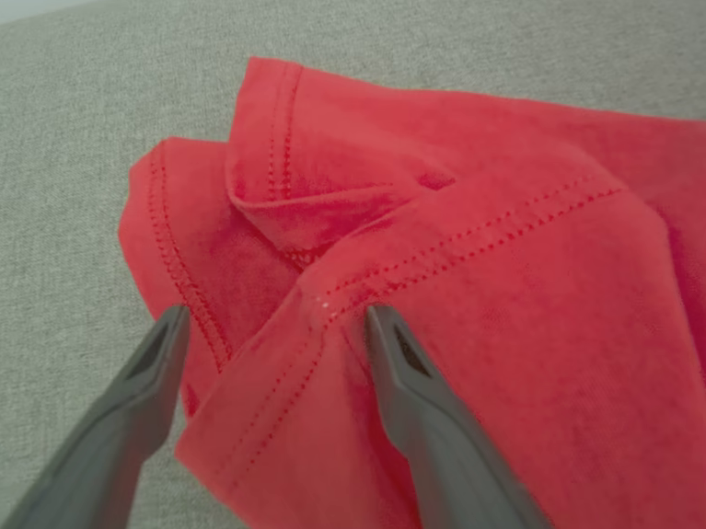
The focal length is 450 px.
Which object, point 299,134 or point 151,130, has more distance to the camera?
Point 151,130
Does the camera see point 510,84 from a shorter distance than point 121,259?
No
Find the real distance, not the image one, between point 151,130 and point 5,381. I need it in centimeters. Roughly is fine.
Roughly 11 cm
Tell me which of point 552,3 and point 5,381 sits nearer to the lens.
Point 5,381
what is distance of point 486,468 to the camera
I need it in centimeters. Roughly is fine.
Roughly 7 cm
